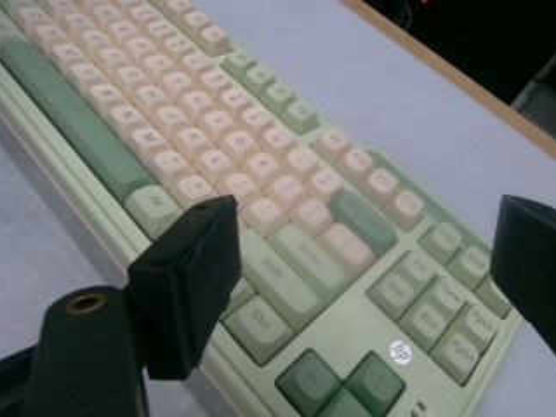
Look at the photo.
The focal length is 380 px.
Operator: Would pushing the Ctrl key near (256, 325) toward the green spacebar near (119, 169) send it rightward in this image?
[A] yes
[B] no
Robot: [B] no
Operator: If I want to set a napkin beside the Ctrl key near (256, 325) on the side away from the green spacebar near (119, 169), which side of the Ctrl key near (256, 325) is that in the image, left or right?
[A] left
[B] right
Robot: [B] right
